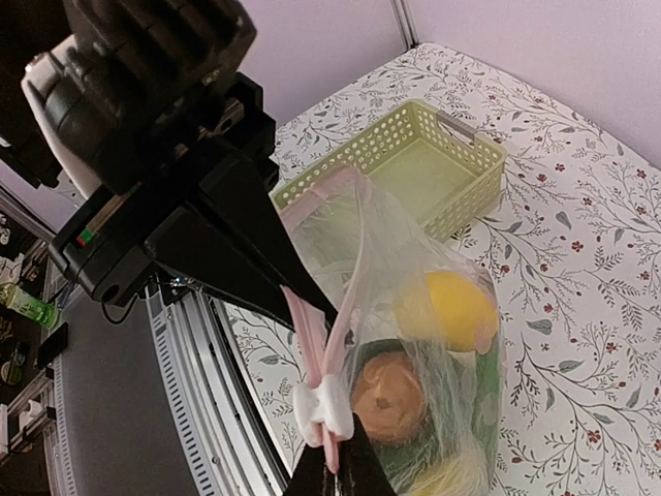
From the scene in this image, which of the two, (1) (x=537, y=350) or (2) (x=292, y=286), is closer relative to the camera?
(2) (x=292, y=286)

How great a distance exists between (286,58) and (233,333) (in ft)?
1.939

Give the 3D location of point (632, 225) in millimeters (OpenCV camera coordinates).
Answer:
(420, -28, 368)

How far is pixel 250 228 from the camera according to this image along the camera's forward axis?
113 mm

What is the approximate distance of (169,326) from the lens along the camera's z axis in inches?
22.59

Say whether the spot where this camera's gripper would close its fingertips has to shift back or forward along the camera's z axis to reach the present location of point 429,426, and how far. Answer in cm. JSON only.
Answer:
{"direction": "forward", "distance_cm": 8.5}

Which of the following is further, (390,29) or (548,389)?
(390,29)

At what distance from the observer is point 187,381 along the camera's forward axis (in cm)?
49.9

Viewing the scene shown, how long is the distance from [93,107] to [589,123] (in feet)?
2.232

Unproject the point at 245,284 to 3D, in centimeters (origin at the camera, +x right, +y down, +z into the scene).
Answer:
(-2.9, 1.3, 11.3)

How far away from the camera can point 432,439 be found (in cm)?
17.7

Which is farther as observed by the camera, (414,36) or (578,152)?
(414,36)

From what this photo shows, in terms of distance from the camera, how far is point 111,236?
0.097m

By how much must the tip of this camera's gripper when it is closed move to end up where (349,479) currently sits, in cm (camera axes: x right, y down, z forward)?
(0.2, -0.4, -3.1)

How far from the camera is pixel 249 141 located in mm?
139

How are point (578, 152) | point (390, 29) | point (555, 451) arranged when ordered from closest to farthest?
point (555, 451) → point (578, 152) → point (390, 29)

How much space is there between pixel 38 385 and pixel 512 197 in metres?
1.109

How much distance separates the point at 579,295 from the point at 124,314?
0.795 m

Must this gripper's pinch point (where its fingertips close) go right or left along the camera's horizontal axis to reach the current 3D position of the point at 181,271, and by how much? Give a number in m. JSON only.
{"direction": "left", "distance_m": 0.049}

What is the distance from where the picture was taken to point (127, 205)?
0.100 m

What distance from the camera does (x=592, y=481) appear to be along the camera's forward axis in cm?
24.7

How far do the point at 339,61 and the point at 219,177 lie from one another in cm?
79.0

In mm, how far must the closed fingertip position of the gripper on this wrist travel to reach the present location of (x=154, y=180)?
95

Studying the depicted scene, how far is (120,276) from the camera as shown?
101 mm

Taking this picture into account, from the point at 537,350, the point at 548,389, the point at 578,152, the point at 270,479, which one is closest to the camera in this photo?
the point at 548,389

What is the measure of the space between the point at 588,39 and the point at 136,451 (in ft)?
3.270

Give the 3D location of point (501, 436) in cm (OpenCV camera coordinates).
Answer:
(18.6, 20.9, 31.7)
